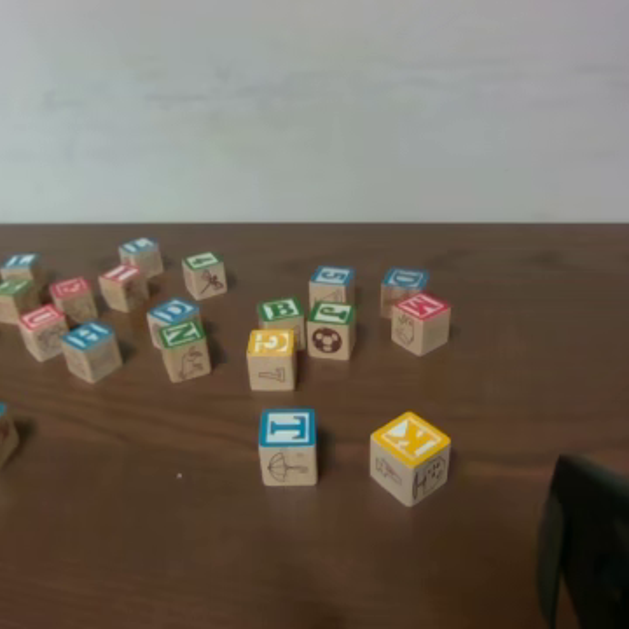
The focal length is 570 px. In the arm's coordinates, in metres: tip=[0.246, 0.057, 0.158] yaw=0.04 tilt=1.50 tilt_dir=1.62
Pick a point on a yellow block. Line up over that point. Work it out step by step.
Yellow block: at (409, 437)
Where the gripper would land: below the picture
Error right in the picture ~ 0.071 m
Error up in the picture ~ 0.162 m
Picture right, in the arm's axes = (cos(yaw), sin(yaw)) = (cos(0.04), sin(0.04)) = (0.999, 0.040)
Picture up, in the arm's axes = (-sin(yaw), cos(yaw)) = (-0.040, 0.999)
Move = error right * picture right + error up * picture up = 0.071 * (0.999, 0.040) + 0.162 * (-0.040, 0.999) = (0.064, 0.165) m
Goal = tip + move = (0.246, 0.057) + (0.064, 0.165) = (0.310, 0.222) m
Distance to move = sqrt(0.064**2 + 0.165**2) = 0.177 m
Lined up to begin with (within 0.02 m)? 0.177 >= 0.02, so no
